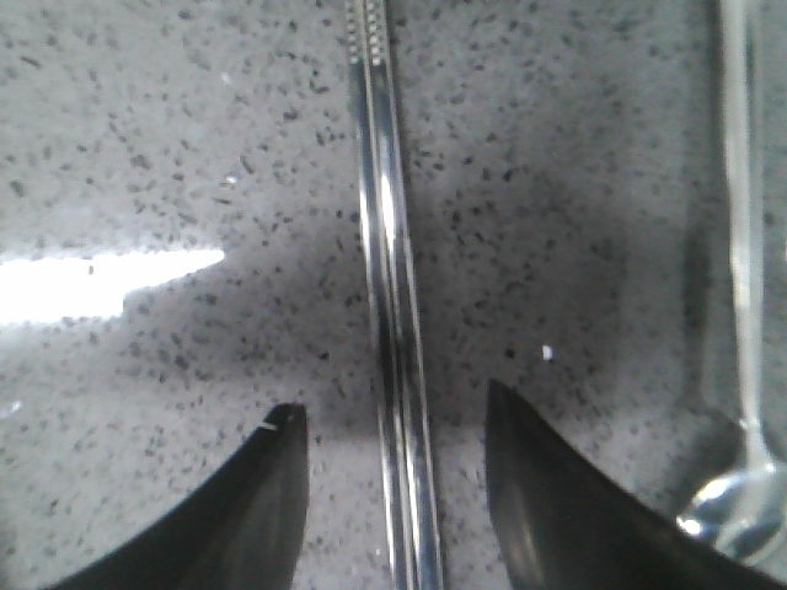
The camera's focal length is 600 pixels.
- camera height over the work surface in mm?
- ~131 mm
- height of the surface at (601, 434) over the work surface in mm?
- ~0 mm
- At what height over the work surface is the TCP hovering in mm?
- ~27 mm
